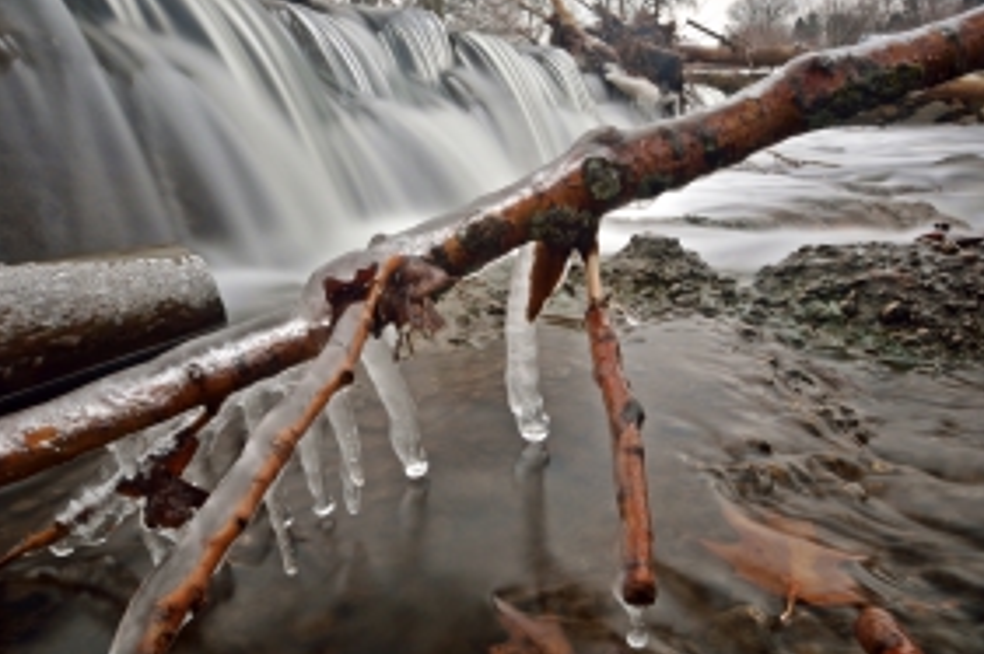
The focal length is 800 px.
Prompt: distance from camera to the driftwood at pixel column 621, row 445? Use a full sentence.
Response: The camera depth at the driftwood at pixel column 621, row 445 is 16.0 in.

